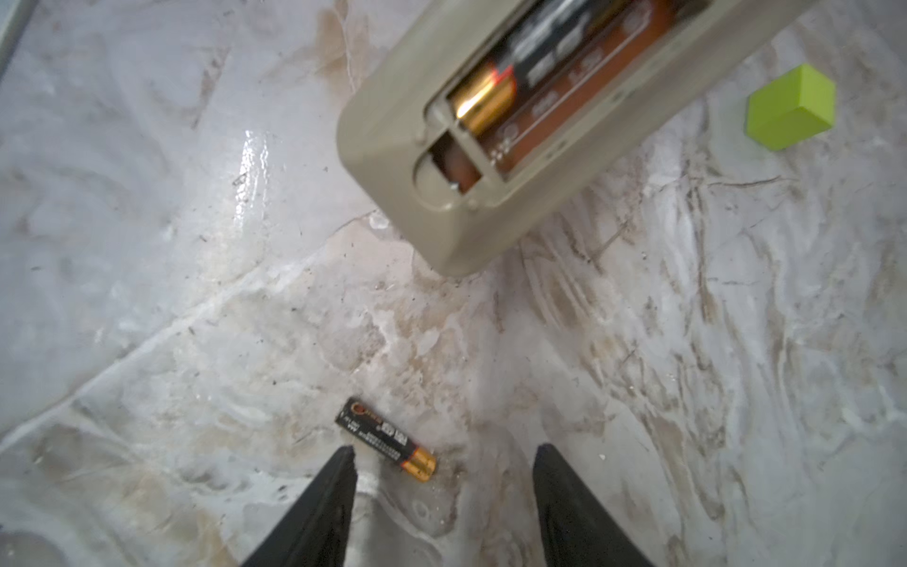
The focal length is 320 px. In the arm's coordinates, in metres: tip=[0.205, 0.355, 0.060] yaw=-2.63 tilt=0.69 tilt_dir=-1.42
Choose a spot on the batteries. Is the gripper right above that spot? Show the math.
Batteries: pixel (490, 93)
Spot straight below the gripper: (414, 424)
Error right in the picture ≈ -0.003 m
Error up in the picture ≈ 0.080 m
Picture right, in the arm's axes = (cos(yaw), sin(yaw)) = (cos(-2.63), sin(-2.63)) = (-0.872, -0.490)
Picture up, in the arm's axes = (-sin(yaw), cos(yaw)) = (0.490, -0.872)
Move = error right * picture right + error up * picture up = -0.003 * (-0.872, -0.490) + 0.080 * (0.490, -0.872) = (0.042, -0.068) m
Target = tip + move = (0.205, 0.355) + (0.042, -0.068) = (0.247, 0.287) m
Length of the move = sqrt(0.042^2 + (-0.068)^2) = 0.080 m
Lined up (within 0.02 m)? 0.080 >= 0.02, so no
